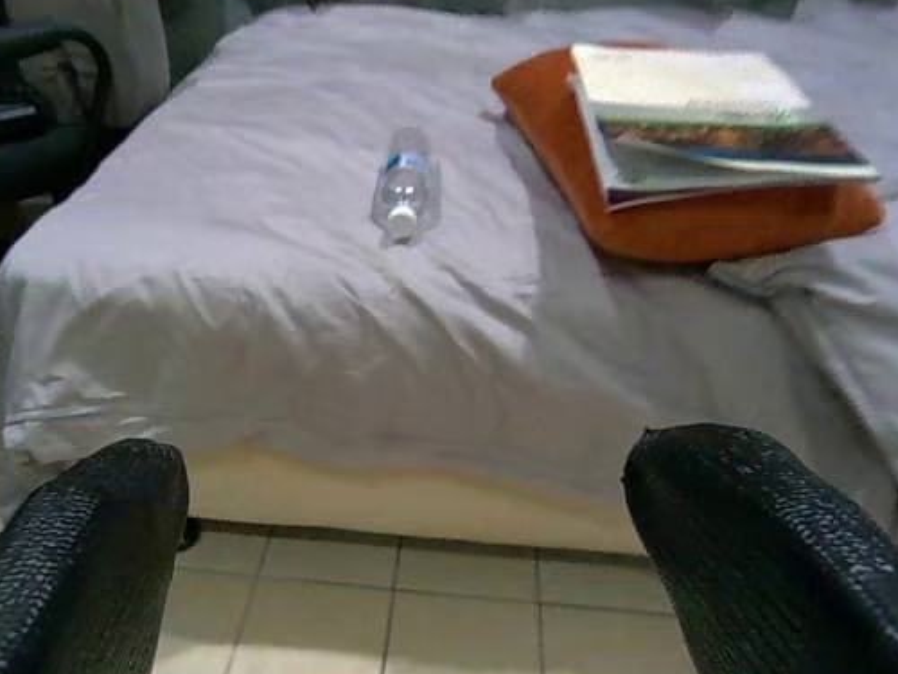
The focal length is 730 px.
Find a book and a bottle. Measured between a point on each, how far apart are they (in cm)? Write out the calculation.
Book: pixel (679, 123), depth ≈ 62.0 cm
Bottle: pixel (404, 209), depth ≈ 71.1 cm
Difference in the image plane ≈ 23.4 cm
Depth difference = 71.1 - 62.0 = 9.1 cm
Distance = √(difference in the image plane² + depth difference²) = √(23.4² + 9.1²) = 25.1 cm
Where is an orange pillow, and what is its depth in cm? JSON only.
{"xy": [740, 223], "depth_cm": 58.7}
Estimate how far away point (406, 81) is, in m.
1.115
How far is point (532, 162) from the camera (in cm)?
85.7
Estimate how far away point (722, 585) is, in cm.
7.7
